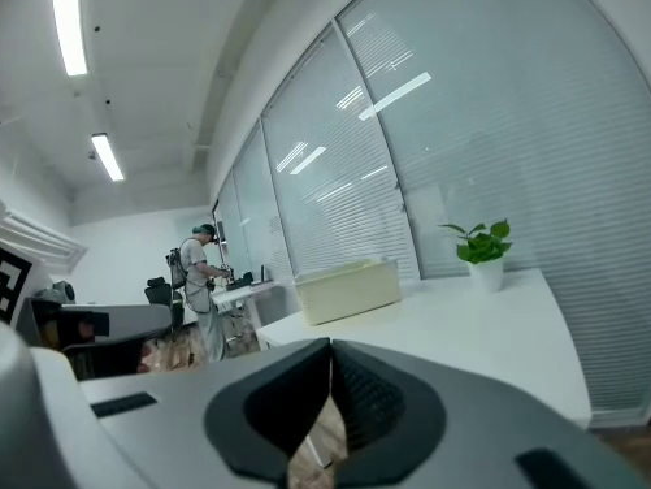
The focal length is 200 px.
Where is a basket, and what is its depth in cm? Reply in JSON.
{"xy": [348, 290], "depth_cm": 58.4}
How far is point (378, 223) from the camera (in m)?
0.95
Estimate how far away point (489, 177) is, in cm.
57.9
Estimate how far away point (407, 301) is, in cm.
59.8
